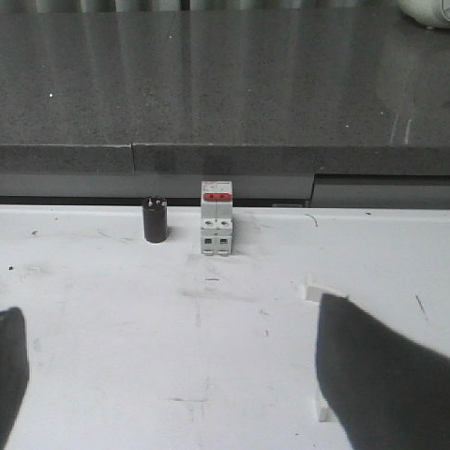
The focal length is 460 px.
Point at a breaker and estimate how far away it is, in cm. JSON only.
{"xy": [217, 192], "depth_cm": 52.9}
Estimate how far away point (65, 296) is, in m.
0.504
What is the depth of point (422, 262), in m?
0.518
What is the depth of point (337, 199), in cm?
60.4
